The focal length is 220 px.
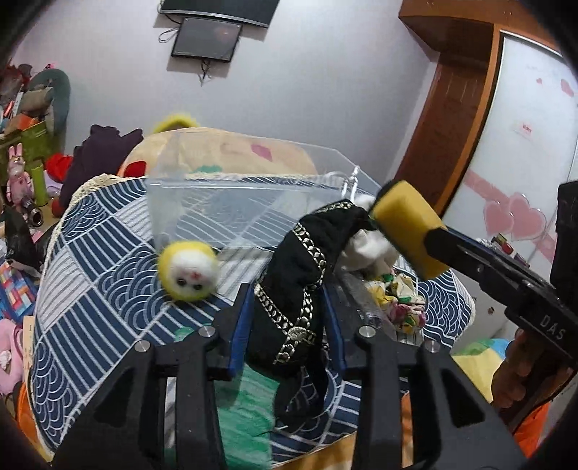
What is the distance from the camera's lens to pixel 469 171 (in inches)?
39.06

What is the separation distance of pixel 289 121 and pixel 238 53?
653mm

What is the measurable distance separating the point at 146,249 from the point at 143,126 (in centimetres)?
143.6

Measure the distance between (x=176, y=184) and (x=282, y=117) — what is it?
1.560m

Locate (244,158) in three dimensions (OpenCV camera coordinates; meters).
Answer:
(-0.068, -0.115, 0.320)

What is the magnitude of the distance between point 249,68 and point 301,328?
157.7cm

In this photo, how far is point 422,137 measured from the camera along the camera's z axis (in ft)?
5.938

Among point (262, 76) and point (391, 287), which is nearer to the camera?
point (391, 287)

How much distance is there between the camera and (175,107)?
3.743ft

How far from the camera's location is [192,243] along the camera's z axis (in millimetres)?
156

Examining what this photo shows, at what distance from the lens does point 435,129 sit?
1653 mm

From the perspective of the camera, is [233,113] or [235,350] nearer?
[235,350]

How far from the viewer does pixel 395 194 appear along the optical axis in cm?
11.5

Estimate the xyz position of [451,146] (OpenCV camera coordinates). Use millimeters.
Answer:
(1490, -796, 1515)

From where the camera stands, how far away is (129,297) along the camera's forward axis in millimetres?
144

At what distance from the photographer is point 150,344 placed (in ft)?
0.207
